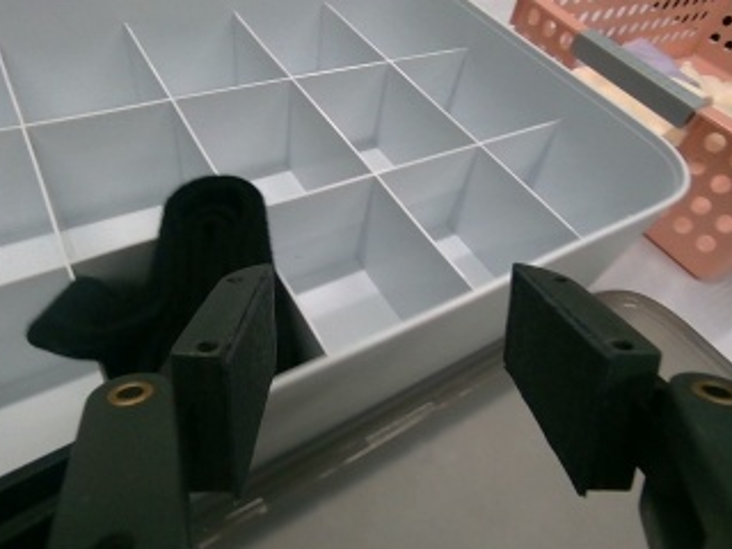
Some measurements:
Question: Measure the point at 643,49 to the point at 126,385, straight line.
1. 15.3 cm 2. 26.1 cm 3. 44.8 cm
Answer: 3. 44.8 cm

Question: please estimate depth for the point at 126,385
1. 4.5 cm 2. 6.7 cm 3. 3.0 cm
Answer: 2. 6.7 cm

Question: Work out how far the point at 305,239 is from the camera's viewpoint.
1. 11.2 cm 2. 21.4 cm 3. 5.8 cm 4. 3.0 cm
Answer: 2. 21.4 cm

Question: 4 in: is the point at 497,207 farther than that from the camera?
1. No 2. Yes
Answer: 2. Yes

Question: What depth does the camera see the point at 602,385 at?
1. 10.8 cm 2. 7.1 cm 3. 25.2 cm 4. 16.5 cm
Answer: 2. 7.1 cm

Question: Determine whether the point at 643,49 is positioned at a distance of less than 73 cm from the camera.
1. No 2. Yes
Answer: 2. Yes

